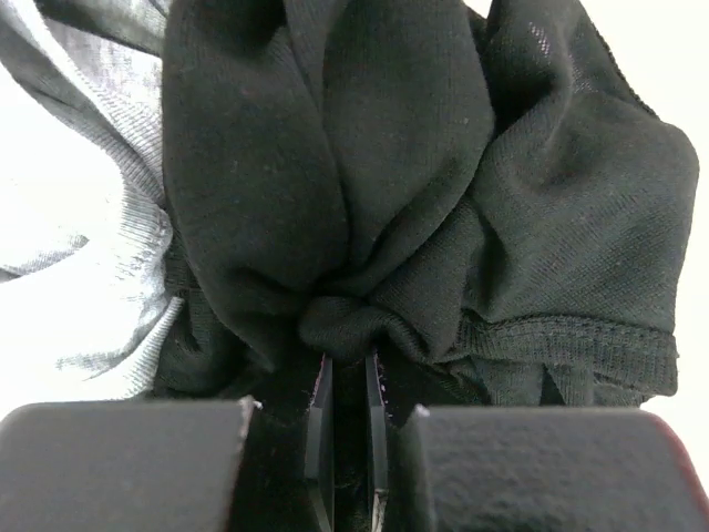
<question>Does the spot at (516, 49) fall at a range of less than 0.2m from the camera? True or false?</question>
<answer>True</answer>
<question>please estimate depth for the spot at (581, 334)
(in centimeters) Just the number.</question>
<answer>10.6</answer>
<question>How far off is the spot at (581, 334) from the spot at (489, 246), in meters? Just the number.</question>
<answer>0.031</answer>
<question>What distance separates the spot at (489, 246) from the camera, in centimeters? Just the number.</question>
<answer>10.6</answer>
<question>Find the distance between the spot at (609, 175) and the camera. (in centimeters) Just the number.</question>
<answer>10.1</answer>
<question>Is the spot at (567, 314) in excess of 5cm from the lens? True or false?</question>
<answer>True</answer>
